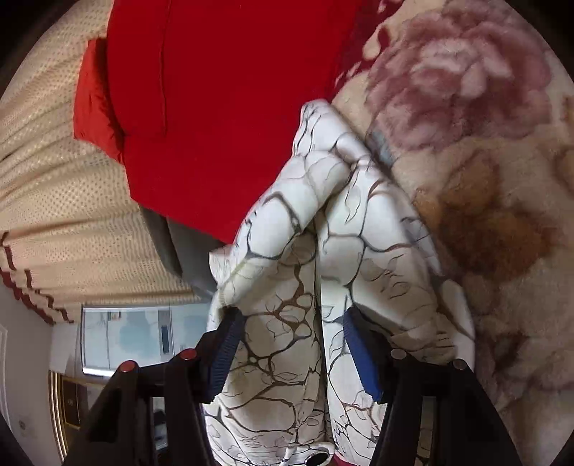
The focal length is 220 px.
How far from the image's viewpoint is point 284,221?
113mm

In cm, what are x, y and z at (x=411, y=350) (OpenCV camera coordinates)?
(5.4, 4.4, 8.1)

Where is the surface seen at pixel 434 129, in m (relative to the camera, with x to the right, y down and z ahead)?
(0.065, -0.055, 0.072)

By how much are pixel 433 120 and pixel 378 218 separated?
0.06 m

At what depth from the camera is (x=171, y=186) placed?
1.624 ft

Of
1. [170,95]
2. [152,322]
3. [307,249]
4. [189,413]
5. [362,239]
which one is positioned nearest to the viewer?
[189,413]

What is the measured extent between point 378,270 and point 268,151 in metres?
0.33

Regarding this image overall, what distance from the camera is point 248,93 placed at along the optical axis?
286 millimetres

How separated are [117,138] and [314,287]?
0.69 meters

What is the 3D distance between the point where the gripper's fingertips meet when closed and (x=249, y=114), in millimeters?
334

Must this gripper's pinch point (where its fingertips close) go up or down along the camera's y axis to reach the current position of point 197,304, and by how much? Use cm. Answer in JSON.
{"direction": "down", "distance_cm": 32.1}

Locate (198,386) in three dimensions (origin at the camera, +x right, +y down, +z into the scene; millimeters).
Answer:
(-34, 50, 66)

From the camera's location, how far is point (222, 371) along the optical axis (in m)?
0.08

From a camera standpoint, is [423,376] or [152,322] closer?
[423,376]

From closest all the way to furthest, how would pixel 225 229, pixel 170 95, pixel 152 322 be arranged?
pixel 170 95, pixel 225 229, pixel 152 322

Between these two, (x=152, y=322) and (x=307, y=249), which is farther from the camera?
(x=152, y=322)

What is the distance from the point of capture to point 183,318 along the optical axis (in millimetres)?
1284

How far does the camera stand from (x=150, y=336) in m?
1.15

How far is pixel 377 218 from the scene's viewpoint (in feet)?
0.31

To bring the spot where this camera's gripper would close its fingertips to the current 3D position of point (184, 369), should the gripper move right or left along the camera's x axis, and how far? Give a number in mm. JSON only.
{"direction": "left", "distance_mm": 40}

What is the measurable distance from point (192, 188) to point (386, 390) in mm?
534

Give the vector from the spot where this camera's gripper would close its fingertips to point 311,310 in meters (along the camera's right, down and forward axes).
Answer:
(0.012, 0.001, 0.010)

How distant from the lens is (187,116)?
13.72 inches

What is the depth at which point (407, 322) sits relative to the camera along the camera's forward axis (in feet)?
0.28

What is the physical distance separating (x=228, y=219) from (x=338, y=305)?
42.5 cm

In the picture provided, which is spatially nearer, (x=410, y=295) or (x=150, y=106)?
(x=410, y=295)

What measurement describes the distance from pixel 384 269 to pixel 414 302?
2.1cm
